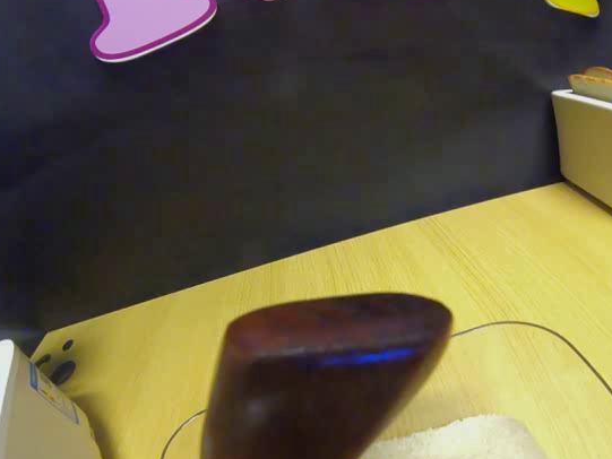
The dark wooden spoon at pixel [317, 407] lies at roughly 4.3 centimeters from the camera.
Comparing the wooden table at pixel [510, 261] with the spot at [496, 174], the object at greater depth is the spot at [496, 174].
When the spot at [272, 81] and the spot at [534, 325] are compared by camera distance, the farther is the spot at [272, 81].
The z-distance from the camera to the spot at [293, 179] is 41.6 centimeters.
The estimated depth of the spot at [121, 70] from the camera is 28.2 centimeters.
